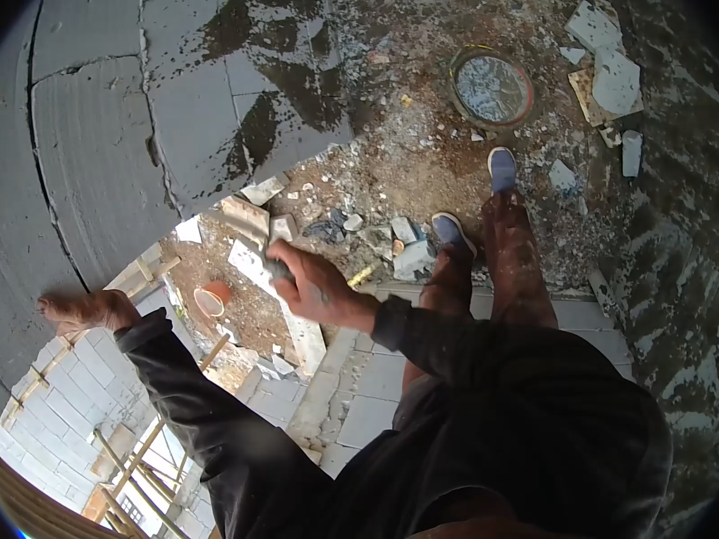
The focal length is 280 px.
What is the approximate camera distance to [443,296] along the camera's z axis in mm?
755

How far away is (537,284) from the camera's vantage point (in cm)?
51.8

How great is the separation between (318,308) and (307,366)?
160.2 cm

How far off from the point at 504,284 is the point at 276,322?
1.565 m

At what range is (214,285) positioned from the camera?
169.2 cm

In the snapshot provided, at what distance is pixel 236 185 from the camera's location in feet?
1.620

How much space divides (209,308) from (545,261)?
2.055 meters

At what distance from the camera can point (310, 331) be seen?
1711 millimetres

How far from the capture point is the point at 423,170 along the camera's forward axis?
1.031 metres

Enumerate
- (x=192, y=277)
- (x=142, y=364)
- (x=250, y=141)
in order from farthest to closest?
(x=192, y=277) > (x=250, y=141) > (x=142, y=364)

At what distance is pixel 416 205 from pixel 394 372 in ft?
2.228

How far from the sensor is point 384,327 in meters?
0.360

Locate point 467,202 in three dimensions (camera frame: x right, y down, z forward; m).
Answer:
(0.439, -0.274, 1.043)

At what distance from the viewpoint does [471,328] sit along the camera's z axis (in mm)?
349

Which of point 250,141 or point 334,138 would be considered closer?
point 250,141

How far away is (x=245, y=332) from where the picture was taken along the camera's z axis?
2.026m

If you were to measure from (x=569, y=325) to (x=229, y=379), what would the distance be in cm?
318.9

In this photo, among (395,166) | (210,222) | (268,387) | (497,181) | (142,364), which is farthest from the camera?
(268,387)

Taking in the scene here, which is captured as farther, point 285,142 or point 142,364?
point 285,142

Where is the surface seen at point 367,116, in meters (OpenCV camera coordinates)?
(0.033, -0.605, 0.973)

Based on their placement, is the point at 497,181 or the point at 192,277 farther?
the point at 192,277

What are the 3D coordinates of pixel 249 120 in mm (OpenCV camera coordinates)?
(-232, -319, 493)

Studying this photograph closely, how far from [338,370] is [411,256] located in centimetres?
58.5
